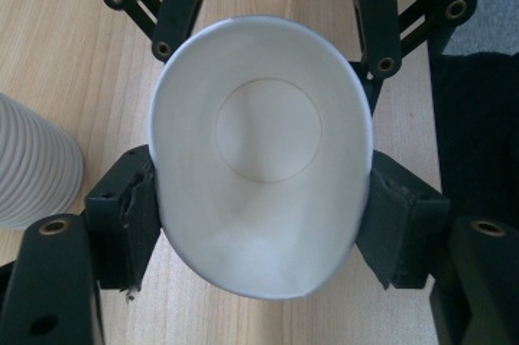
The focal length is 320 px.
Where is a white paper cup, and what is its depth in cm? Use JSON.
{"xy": [260, 139], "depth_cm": 10.8}
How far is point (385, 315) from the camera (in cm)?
16.7
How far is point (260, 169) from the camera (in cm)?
11.5
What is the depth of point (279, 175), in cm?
11.4
